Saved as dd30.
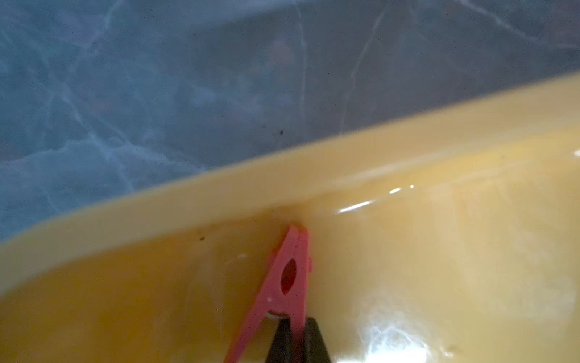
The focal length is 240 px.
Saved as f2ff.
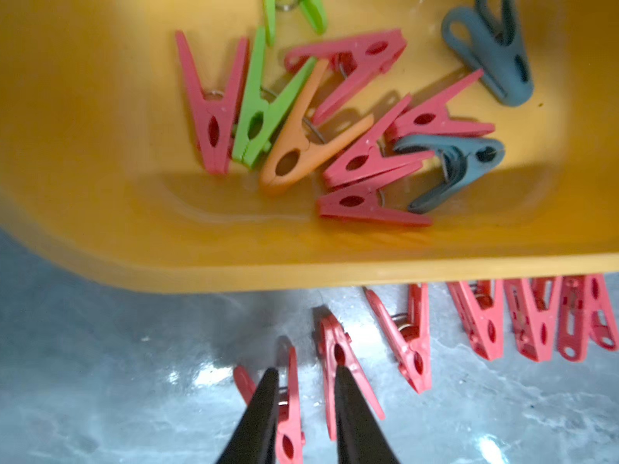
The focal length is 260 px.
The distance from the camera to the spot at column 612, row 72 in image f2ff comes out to 12 cm.
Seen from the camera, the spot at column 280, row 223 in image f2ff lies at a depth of 12 cm.
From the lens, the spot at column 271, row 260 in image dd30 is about 9 cm away.
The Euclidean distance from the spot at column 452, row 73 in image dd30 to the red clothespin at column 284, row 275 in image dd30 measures 10 cm.
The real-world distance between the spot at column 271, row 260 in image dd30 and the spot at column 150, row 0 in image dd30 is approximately 10 cm.
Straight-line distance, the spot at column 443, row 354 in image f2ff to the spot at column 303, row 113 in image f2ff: 14 cm.
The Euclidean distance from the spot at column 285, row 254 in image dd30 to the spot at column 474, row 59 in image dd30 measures 10 cm.
